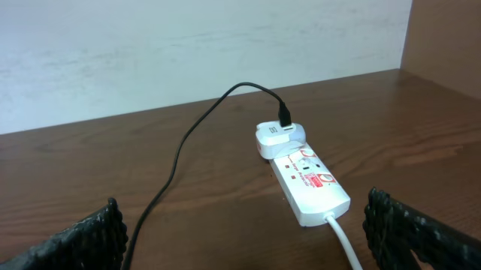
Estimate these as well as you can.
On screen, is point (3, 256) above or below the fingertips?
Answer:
Below.
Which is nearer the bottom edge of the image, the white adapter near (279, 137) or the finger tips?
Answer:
The finger tips.
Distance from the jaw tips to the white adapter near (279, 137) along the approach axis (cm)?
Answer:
Roughly 23.0 cm.
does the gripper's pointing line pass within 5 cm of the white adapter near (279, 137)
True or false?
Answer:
false
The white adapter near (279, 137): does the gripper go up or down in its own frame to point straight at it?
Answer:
Down.
